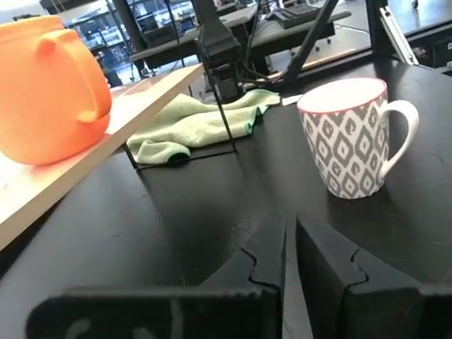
Operator: Q: how far are the fingertips from the handle at (401, 106)? Reply in plain English.
Robot: Around 20.0cm to the handle at (401, 106).
Operator: Do the fingers need to come up or go down in the wrist cam's view to aim at the white mug at (345, 108)? Reply in plain English.
Robot: Up, as the camera sees it.
Operator: Please report the left/right offset of the white mug at (345, 108) from the gripper. Reply in plain English.
Robot: That's 6.0cm right.
Operator: Let me know the depth of the white mug at (345, 108). Reply in plain English.
Robot: I'd say 26.1cm.
Operator: If the hand keeps moving straight where it points, how far until the fingertips are level with the orange mug at (32, 78)? Reply in plain English.
Robot: 10.7cm along the approach axis.
Operator: In the wrist cam, what up/down offset separates the end effector's pointing axis from the orange mug at (32, 78)? Reply in plain English.
Robot: That's 4.6cm up, gripper frame.
Operator: You're trying to reach the orange mug at (32, 78). Move left or right? Reply in plain English.
Robot: For the orange mug at (32, 78), it's left.
